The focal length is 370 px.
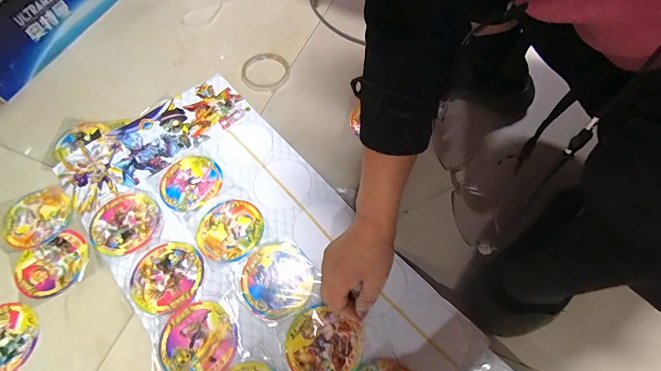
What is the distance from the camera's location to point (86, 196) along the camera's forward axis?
566 millimetres

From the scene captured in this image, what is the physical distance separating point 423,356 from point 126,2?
0.904m

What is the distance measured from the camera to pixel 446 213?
553mm

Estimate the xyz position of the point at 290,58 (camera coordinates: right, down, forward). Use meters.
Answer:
(-0.076, -0.245, 0.707)

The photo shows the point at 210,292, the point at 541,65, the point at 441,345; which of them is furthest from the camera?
the point at 541,65

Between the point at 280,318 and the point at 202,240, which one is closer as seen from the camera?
the point at 280,318

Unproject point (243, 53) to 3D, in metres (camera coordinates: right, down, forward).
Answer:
(-0.167, -0.255, 0.708)

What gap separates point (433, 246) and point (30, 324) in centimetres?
56.1

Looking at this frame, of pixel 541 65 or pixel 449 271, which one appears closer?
pixel 449 271

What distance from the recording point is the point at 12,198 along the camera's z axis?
0.586m

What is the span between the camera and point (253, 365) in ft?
1.501

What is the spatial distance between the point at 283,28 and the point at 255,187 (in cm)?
37.1

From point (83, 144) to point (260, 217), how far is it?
13.39 inches

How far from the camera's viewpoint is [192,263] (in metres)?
0.512

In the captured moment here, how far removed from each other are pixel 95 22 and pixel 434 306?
85.0cm

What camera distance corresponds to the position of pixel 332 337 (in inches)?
18.34

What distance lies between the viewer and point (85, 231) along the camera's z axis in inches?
21.27

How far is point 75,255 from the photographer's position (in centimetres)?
52.7

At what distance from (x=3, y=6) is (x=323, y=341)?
72.1cm

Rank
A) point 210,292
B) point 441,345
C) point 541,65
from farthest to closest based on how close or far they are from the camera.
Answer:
point 541,65
point 210,292
point 441,345

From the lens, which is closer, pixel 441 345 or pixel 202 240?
pixel 441 345

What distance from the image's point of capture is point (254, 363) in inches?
18.05

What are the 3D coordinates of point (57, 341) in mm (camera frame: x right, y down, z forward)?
(-355, 204, 477)
